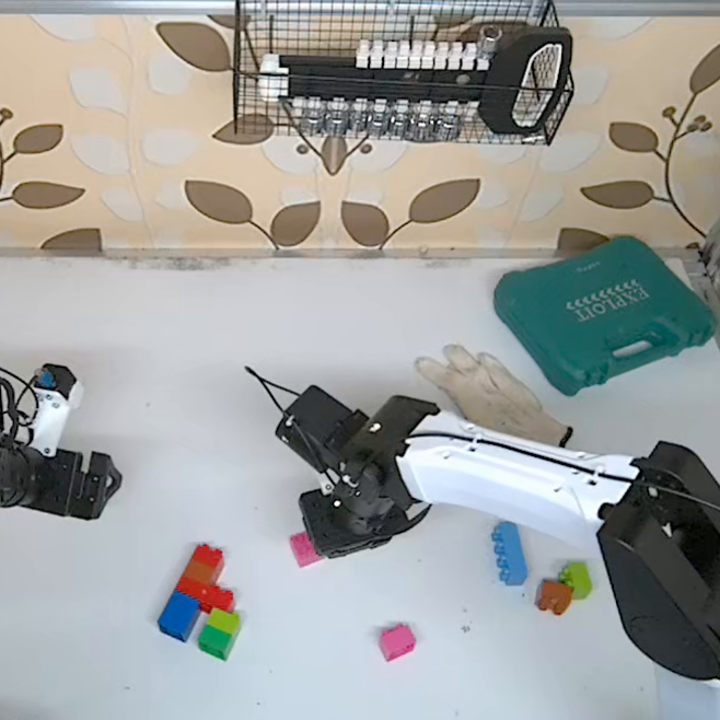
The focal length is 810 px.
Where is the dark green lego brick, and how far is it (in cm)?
(215, 641), 84.5 cm
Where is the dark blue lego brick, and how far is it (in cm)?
(180, 616), 87.9 cm
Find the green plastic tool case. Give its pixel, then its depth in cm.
(585, 312), 109.0 cm
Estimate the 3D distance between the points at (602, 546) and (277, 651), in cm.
46.9
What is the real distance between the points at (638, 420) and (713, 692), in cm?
55.1
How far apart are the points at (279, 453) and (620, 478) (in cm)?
33.1
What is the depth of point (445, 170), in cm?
113.9
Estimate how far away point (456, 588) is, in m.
0.906
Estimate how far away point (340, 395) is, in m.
0.746
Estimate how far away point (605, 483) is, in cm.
53.1
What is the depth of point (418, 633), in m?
0.875
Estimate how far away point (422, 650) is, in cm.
86.1
